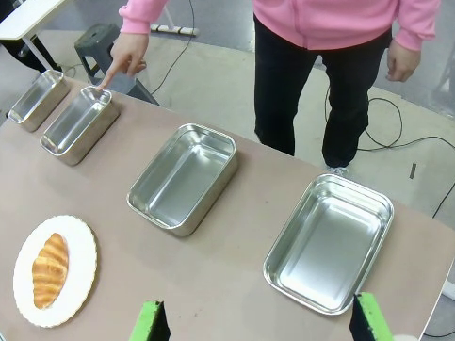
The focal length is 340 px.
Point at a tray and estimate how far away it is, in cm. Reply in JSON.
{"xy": [319, 261], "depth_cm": 49.0}
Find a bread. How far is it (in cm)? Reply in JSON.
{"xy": [49, 267], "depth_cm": 54.1}
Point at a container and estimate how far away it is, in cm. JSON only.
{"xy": [37, 96], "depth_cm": 84.6}
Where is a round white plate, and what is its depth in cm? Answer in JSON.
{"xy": [78, 237], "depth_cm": 59.3}
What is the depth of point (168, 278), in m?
0.530
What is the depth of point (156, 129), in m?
0.680
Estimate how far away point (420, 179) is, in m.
1.448
